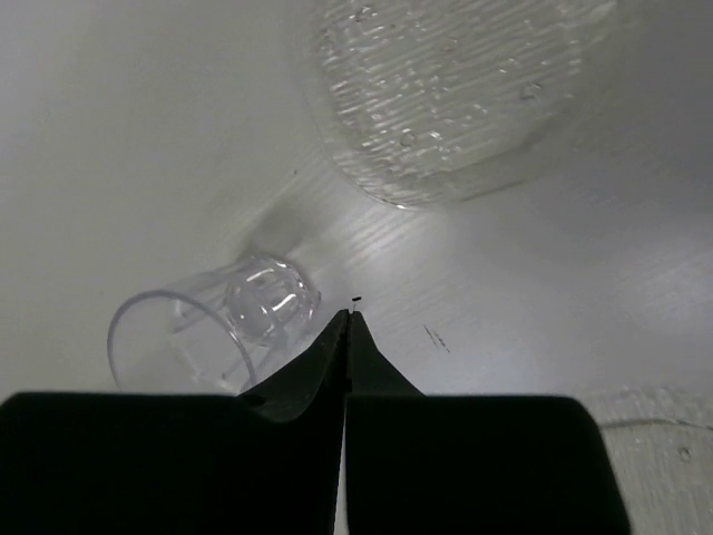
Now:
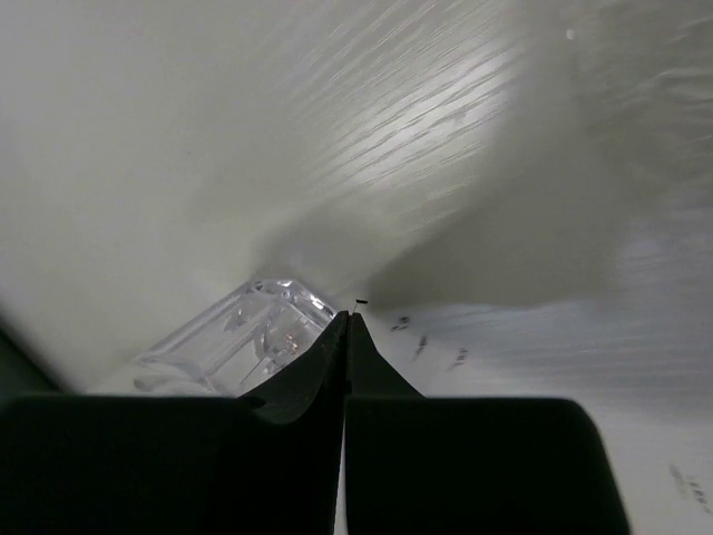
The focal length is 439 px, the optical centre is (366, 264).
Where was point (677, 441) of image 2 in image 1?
[420, 312]
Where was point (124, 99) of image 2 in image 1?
[125, 193]
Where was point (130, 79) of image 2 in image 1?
[132, 182]
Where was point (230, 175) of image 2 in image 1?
[186, 225]
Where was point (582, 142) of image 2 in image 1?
[337, 176]
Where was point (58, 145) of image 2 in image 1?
[67, 231]
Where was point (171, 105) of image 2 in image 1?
[155, 191]
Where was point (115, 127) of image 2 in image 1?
[115, 211]
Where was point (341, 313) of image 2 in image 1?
on the gripper
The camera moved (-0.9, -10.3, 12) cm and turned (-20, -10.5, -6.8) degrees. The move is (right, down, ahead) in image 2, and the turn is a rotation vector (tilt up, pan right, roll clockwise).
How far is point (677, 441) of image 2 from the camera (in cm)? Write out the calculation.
Same point in image 1: (420, 312)
Lens distortion: small
With the camera's turn undone = (420, 312) rotated by (20, 10.5, 6.8) degrees = (510, 167)
Parallax in y = 167 - 441 = -274 px
Pixels from centre = 167 - 264 = -97 px
Depth = (focal length · move down - pixels from centre · move ahead) / parallax = (439 · (-10.3) - (-97) · 12) / (-274) = (-4521.7 - (-1164)) / (-274) = -3357.7 / (-274) = 12.3 cm
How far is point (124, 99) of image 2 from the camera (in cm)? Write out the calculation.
Same point in image 1: (125, 193)
Lens distortion: small
With the camera's turn undone = (125, 193) rotated by (20, 10.5, 6.8) degrees = (217, 6)
Parallax in x = 217 - 124 = 93 px
Pixels from centre = 217 - 366 = -149 px
Depth = (focal length · move right - pixels from centre · move ahead) / parallax = (439 · (-0.9) - (-149) · 12) / 93 = (-395.1 - (-1788)) / 93 = 1392.9 / 93 = 15.0 cm
